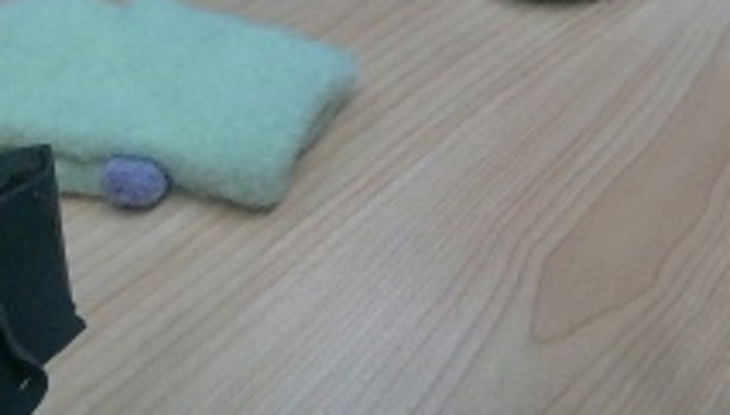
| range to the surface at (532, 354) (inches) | 6.1 |
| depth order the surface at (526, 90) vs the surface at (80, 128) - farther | surface at (526, 90) |
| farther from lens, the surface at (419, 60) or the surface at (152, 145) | surface at (419, 60) |
